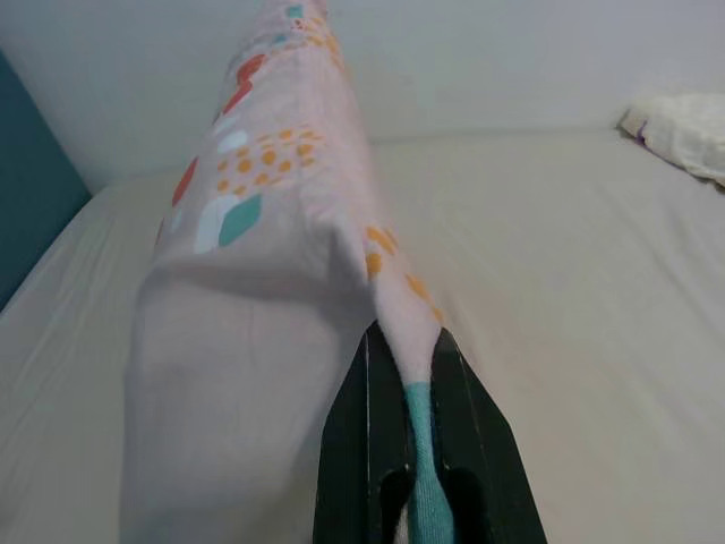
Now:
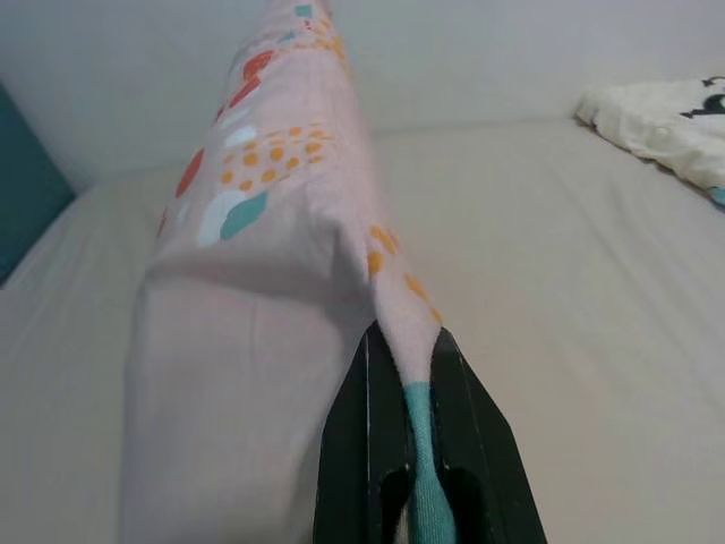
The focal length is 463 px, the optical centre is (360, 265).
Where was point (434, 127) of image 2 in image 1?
[471, 134]
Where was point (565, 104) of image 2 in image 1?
[608, 114]
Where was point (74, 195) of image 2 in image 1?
[90, 194]
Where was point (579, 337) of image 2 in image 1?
[653, 380]
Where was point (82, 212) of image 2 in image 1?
[98, 213]
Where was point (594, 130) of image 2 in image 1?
[642, 144]
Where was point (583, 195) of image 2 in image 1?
[639, 216]
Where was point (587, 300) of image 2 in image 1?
[657, 338]
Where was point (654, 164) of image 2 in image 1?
[712, 184]
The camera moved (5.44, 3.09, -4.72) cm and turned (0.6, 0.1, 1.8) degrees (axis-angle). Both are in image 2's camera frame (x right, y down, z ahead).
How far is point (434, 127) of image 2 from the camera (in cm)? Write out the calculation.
Match in image 1: (471, 134)
Lens distortion: small
Without the rotation = (471, 134) rotated by (-0.6, -0.1, -1.8) degrees = (466, 136)
Disparity in x = 466 - 434 = 32 px
Pixels from centre = 466 - 360 = 106 px
Depth = (focal length · move right - pixels from centre · move ahead) / disparity = (463 · 5.44 - 106 · (-4.72)) / 32 = (2518.72 - (-500.32)) / 32 = 3019.04 / 32 = 94.3 cm
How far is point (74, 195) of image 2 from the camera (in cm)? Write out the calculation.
Match in image 1: (90, 194)
Lens distortion: small
Without the rotation = (90, 194) rotated by (-0.6, -0.1, -1.8) degrees = (87, 207)
Disparity in x = 87 - 74 = 13 px
Pixels from centre = 87 - 360 = -273 px
Depth = (focal length · move right - pixels from centre · move ahead) / disparity = (463 · 5.44 - (-273) · (-4.72)) / 13 = (2518.72 - 1288.56) / 13 = 1230.16 / 13 = 94.6 cm
